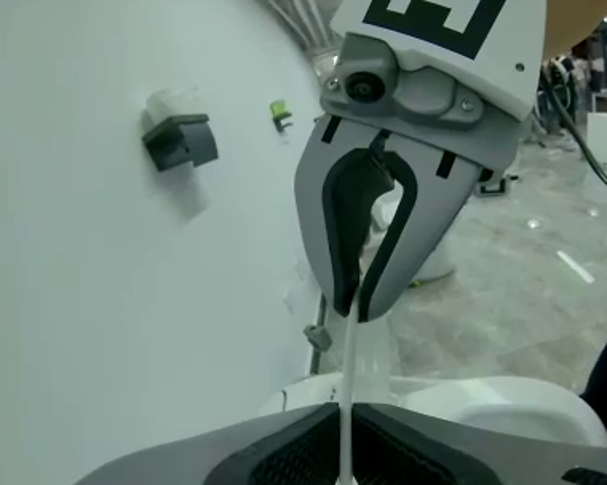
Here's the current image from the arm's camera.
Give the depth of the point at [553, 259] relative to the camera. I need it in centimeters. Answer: Along the camera's viewing axis, the point at [553, 259] is 95.2 cm out.
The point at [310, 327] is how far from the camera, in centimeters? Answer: Looking through the camera, the point at [310, 327] is about 78.7 cm away.
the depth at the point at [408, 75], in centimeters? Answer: The camera sees the point at [408, 75] at a depth of 10.7 cm.
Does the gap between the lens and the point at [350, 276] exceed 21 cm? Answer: no
